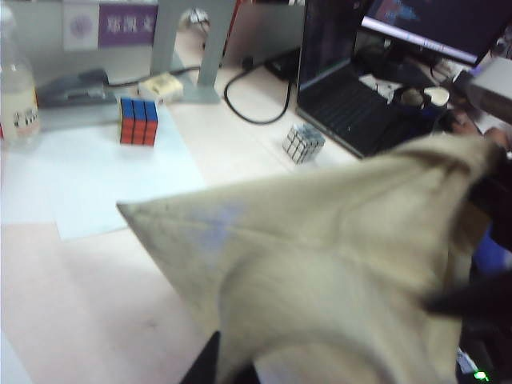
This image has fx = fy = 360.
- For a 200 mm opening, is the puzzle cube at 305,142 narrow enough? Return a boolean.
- True
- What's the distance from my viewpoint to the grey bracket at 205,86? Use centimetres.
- 85 cm.
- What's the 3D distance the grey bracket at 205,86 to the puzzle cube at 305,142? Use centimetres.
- 28 cm.
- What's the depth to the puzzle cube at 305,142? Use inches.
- 30 in.
